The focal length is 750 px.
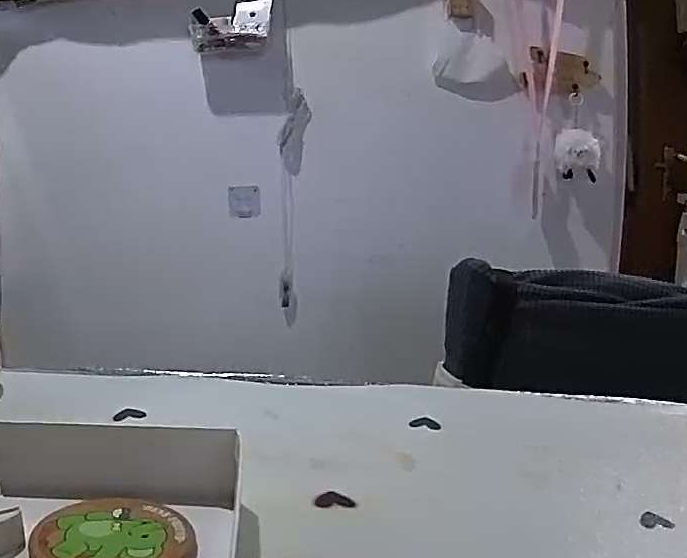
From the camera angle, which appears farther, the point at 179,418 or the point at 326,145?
the point at 326,145

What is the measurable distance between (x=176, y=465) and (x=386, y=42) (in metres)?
0.980

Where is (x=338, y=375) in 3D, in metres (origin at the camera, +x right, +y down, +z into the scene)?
(-0.008, 0.173, 1.351)

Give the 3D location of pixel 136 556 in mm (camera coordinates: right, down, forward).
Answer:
(-111, 151, 376)

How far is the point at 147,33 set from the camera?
125.9 centimetres

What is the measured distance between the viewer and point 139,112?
1287 millimetres

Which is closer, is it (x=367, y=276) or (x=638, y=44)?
(x=367, y=276)

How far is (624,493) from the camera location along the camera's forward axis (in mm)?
525

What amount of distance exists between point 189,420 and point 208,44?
0.840m

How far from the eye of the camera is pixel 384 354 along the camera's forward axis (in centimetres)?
134.5

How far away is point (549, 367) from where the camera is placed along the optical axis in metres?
0.882

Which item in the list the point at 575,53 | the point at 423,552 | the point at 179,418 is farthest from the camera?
the point at 575,53

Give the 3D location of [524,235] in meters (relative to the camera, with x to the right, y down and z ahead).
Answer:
(0.325, -0.085, 1.316)

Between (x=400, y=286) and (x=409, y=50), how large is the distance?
16.41 inches

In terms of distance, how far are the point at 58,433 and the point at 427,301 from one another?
93.9cm

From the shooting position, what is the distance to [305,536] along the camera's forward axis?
17.26 inches

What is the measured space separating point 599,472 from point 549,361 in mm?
331

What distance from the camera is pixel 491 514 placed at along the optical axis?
48.2cm

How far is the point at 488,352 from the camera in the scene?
34.84 inches

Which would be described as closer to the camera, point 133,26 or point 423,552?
point 423,552

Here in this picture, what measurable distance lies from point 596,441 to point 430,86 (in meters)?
0.810

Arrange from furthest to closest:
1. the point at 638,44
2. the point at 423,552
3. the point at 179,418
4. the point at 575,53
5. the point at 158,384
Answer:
the point at 638,44, the point at 575,53, the point at 158,384, the point at 179,418, the point at 423,552

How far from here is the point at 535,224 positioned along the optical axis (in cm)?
131.4
